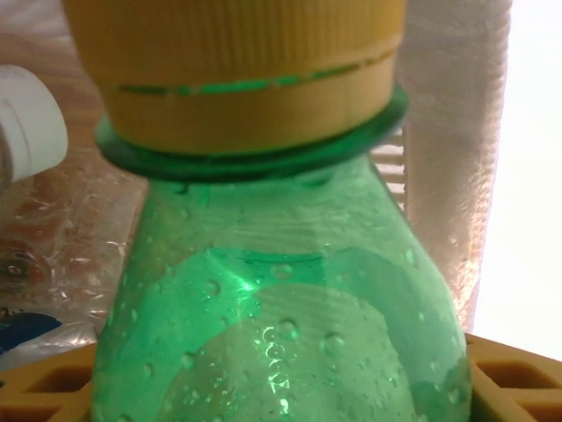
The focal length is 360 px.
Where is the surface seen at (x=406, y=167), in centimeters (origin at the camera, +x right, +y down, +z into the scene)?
(3.4, -1.2, 9.7)

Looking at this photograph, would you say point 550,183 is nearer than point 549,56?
No

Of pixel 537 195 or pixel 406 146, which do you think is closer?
pixel 406 146

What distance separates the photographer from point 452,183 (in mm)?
94

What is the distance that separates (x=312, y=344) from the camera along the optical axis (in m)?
0.053

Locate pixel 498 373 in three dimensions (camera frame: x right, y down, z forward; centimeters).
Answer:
(4.4, 3.3, 7.1)

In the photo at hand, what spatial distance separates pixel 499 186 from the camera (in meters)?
0.386

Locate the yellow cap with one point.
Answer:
[239,65]

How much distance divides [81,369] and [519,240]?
0.446 metres

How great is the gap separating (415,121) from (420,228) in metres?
0.033

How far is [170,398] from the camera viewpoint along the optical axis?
54 mm

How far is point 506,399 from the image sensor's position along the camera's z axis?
0.057 metres

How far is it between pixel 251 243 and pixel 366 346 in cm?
2.4

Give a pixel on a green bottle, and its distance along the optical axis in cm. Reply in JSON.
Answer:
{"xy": [284, 310], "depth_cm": 5.4}

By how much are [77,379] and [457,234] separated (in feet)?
0.326

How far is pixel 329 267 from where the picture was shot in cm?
5.6

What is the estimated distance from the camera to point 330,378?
53 mm

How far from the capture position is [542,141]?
346mm

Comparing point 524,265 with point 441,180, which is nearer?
point 441,180
